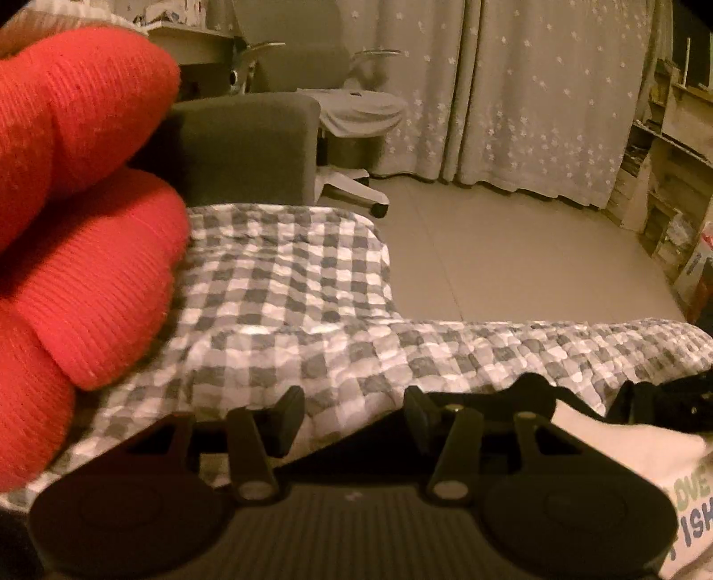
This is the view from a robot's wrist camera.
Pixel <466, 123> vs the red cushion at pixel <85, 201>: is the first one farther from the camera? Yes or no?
Yes.
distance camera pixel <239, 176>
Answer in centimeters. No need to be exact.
31
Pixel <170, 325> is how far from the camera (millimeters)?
221
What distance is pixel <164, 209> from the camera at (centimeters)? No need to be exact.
22
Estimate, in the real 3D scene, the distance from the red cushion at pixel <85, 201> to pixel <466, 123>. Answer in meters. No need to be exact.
1.57
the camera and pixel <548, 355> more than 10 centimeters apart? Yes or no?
Yes.
